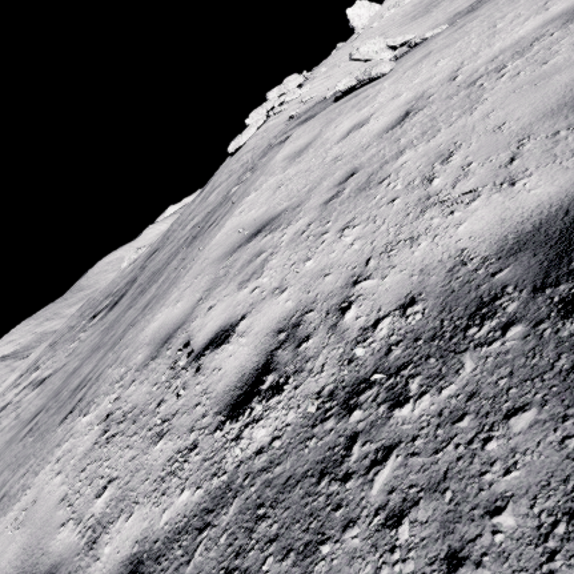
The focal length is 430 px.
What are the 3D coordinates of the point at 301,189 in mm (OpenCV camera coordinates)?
(203, -1316, 5772)

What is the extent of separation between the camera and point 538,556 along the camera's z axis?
1.01 m

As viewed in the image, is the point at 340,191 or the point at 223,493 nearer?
the point at 223,493

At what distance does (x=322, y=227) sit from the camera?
162 inches

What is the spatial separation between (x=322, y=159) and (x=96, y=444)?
15.2ft

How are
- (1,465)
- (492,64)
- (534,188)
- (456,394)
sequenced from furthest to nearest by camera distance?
1. (1,465)
2. (492,64)
3. (534,188)
4. (456,394)

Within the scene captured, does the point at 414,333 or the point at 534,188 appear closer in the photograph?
the point at 414,333

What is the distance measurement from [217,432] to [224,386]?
1.39ft

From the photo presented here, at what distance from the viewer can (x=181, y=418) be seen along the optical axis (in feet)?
10.8

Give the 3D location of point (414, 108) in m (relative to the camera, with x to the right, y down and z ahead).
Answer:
(1.65, -2.30, 5.45)

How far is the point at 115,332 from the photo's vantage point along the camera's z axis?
10400 mm

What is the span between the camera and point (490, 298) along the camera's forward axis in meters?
1.99

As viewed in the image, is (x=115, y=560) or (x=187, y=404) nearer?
(x=115, y=560)

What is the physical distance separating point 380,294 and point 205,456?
1517mm

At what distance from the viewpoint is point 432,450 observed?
1.52 metres

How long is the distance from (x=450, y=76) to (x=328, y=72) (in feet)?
78.4

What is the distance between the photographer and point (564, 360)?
1.41 meters

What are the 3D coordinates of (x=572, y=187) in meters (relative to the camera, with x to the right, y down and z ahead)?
(1.53, -0.54, 2.24)

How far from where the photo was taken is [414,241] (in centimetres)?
288

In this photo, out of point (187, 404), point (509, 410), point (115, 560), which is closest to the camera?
point (509, 410)

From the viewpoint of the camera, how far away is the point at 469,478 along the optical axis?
1.31 meters

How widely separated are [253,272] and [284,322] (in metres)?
1.33

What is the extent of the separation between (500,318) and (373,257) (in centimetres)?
134
